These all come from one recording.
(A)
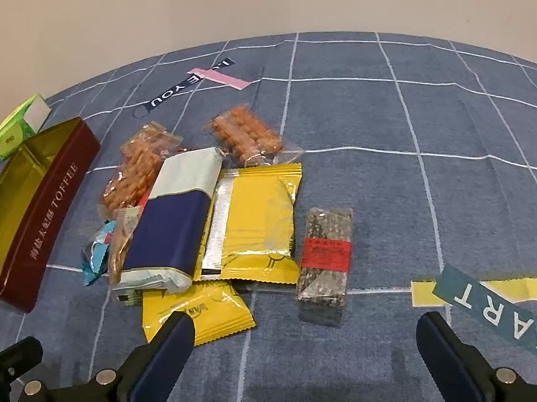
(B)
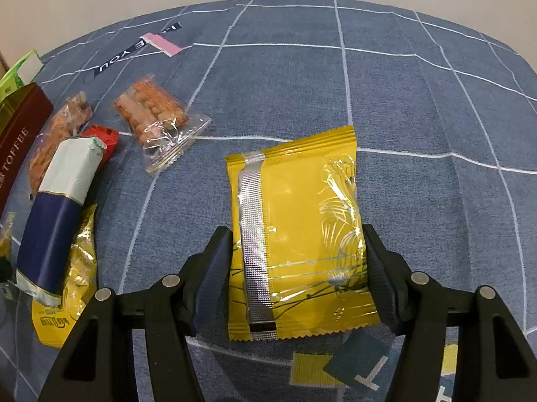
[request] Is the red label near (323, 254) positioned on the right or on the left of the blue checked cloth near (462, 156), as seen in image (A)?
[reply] left
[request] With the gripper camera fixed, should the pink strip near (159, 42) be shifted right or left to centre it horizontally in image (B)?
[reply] right
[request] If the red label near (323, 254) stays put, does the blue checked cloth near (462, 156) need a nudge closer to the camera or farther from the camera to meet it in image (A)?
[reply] closer
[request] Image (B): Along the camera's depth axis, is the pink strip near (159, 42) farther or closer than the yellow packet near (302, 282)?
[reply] farther
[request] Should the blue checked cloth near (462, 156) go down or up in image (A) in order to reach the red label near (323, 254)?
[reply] down
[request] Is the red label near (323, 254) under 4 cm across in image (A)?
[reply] Yes.
